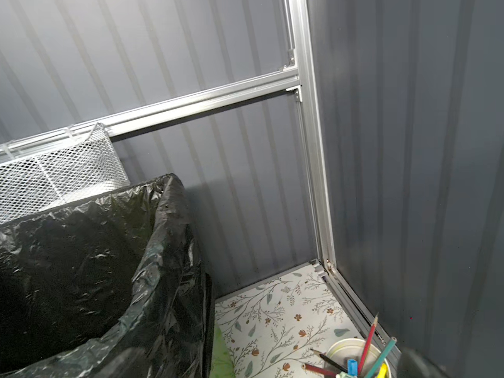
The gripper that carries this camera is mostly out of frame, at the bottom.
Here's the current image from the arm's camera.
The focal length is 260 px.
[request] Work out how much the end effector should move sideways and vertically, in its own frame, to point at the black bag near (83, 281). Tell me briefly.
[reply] You'd move 29.9 cm to the left and 19.0 cm down.
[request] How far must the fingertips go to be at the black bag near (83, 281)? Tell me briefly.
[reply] 44.4 cm from the fingertips.
